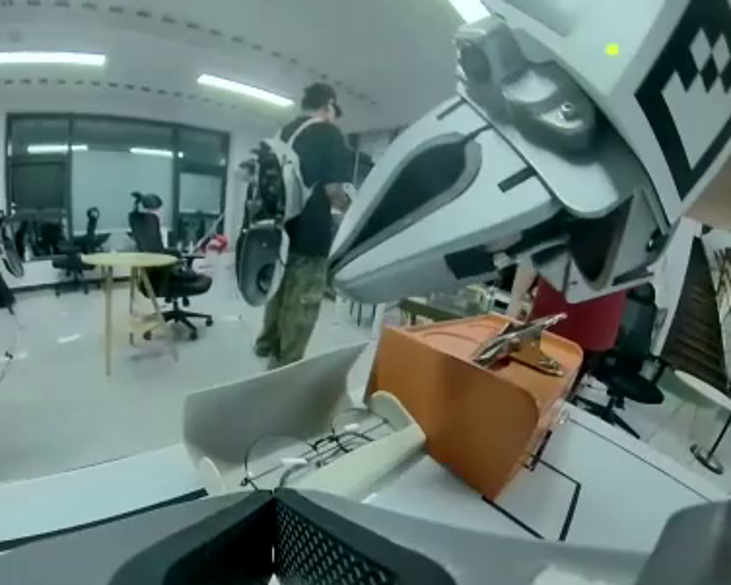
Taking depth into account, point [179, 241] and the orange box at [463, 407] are 5.28 meters apart.
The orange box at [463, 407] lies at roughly 0.21 meters from the camera.
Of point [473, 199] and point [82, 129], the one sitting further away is point [82, 129].
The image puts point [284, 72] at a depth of 3.20 meters.
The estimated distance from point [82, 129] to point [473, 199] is 5.37 meters.
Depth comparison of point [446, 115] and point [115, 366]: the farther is point [115, 366].
